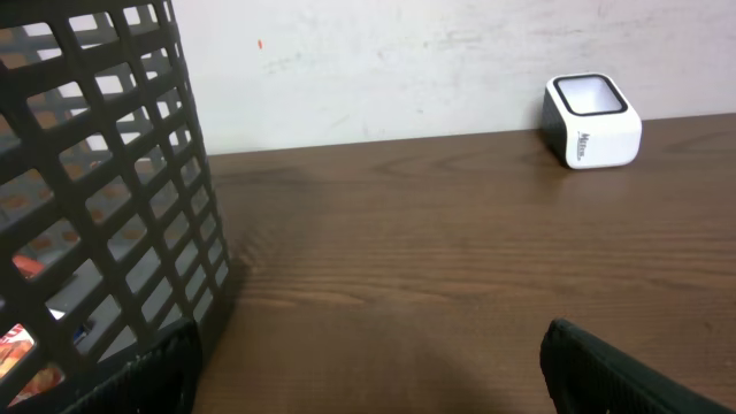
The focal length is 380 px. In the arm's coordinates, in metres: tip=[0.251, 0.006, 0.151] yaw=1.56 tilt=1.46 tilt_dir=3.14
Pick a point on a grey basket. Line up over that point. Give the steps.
Grey basket: at (110, 217)
Where the gripper would land: below the picture
Error right in the picture ≈ -0.127 m
Error up in the picture ≈ 0.087 m
Picture right, in the arm's axes = (cos(yaw), sin(yaw)) = (cos(1.56), sin(1.56)) = (0.011, 1.000)
Picture up, in the arm's axes = (-sin(yaw), cos(yaw)) = (-1.000, 0.011)
Move = error right · picture right + error up · picture up = -0.127 · (0.011, 1.000) + 0.087 · (-1.000, 0.011) = (-0.088, -0.126) m
Goal = tip + move = (0.251, 0.006) + (-0.088, -0.126) = (0.163, -0.120) m
Length of the move = √((-0.088)² + (-0.126)²) = 0.154 m
Lined up already (within 0.02 m)? 0.154 ≥ 0.02, so no
